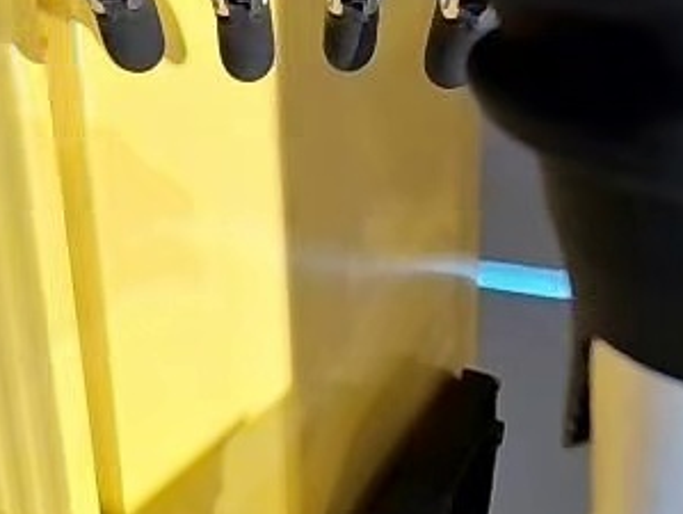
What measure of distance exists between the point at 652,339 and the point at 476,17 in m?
0.117

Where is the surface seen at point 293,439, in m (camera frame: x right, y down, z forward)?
(-0.021, 0.076, 0.303)

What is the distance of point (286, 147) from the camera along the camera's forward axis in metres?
0.259

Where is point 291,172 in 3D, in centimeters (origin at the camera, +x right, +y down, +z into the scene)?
(-1.9, -3.2, 26.5)

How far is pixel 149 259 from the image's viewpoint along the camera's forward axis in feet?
0.639

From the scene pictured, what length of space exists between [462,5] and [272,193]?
4.52 inches

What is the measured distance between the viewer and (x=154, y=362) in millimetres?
203

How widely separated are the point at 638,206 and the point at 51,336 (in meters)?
0.144

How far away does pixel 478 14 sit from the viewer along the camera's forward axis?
6.34 inches

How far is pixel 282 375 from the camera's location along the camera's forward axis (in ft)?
0.937

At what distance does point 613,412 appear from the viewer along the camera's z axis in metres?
0.071

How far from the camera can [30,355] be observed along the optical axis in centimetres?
16.9

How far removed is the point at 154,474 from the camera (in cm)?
21.1

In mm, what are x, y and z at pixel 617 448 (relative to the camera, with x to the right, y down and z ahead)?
(26, 18, 72)

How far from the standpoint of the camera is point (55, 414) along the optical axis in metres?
0.173
